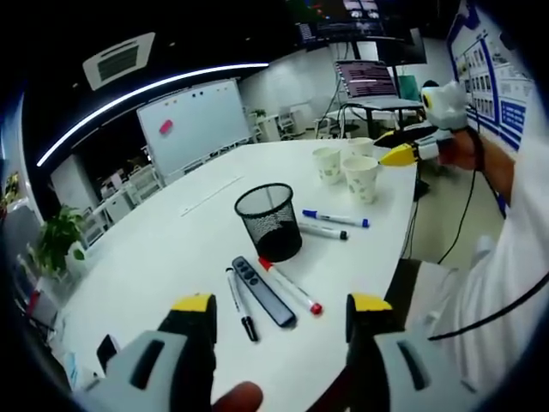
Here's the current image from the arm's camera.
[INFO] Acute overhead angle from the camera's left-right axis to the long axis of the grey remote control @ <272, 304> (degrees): 55
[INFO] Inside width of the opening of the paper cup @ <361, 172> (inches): 2.6
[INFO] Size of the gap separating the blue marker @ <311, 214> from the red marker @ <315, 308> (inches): 4.9
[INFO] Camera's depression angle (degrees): 30
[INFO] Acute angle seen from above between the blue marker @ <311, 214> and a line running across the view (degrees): 37
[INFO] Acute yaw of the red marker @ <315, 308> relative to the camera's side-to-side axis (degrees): 54
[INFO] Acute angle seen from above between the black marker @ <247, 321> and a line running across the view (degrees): 66
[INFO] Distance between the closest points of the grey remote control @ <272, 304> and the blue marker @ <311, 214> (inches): 5.8
